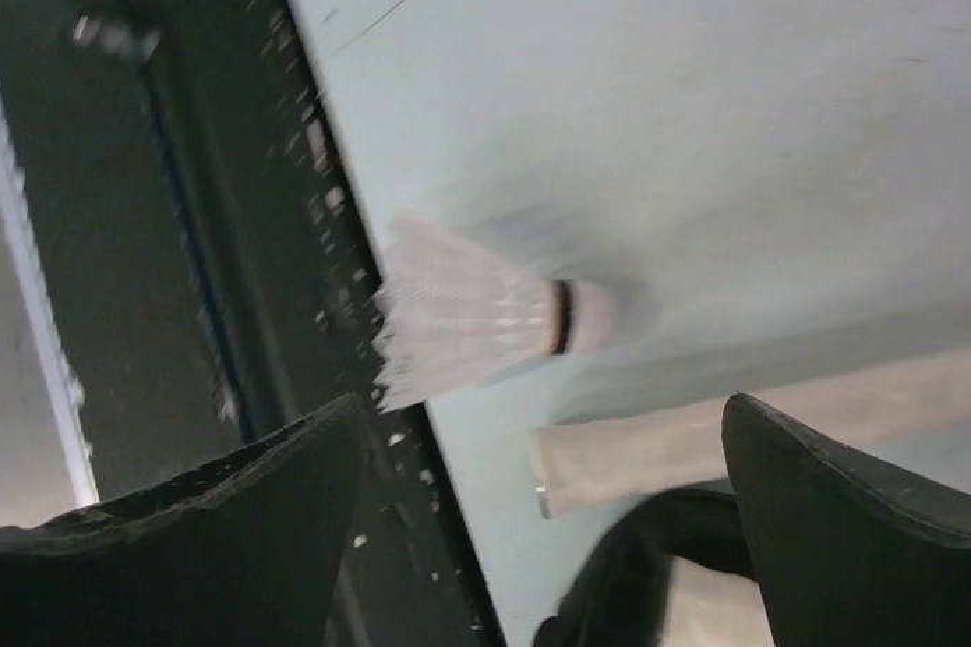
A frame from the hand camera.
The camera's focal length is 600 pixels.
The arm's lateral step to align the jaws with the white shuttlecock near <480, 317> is 2.3cm left.
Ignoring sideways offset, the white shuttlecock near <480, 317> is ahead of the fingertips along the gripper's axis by 6.6cm.
